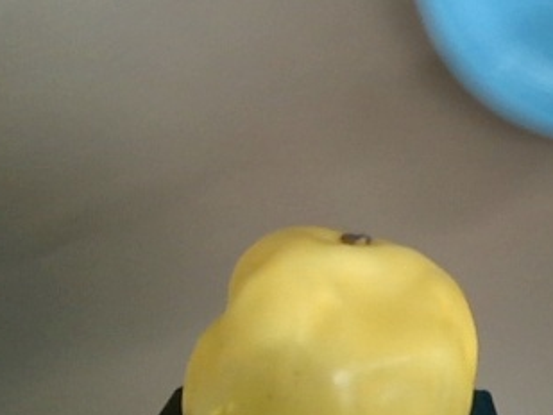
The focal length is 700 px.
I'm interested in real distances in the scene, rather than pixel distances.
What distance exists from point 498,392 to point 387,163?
0.174 meters

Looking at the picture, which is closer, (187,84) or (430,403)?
(430,403)

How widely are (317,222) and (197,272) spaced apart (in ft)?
0.253

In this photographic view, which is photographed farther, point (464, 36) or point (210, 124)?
point (210, 124)

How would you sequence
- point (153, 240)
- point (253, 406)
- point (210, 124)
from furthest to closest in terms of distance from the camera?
point (153, 240)
point (210, 124)
point (253, 406)

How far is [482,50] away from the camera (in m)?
0.312

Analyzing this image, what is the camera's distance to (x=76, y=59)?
0.357 metres

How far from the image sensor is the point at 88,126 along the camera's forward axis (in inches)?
14.71

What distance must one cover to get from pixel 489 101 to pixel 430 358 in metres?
0.238

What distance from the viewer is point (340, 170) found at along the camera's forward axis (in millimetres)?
367

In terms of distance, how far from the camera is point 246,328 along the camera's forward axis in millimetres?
131

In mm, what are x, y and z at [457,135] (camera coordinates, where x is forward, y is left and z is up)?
(348, -93, 37)

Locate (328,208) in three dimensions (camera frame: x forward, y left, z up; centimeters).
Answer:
(37.8, -2.9, 0.0)

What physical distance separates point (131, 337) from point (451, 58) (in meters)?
0.252

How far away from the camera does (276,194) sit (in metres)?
0.378

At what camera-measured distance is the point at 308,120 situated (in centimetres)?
35.6

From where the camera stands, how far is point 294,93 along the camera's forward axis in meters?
0.350

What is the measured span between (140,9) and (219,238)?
0.130m

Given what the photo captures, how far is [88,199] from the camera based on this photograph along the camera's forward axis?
0.394 metres

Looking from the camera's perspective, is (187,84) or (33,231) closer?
(187,84)

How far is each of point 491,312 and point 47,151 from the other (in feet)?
0.858

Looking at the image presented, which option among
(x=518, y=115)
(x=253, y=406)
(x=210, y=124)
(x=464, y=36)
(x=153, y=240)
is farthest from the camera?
(x=153, y=240)

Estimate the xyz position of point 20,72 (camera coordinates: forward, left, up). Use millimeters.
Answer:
(364, 126, 68)
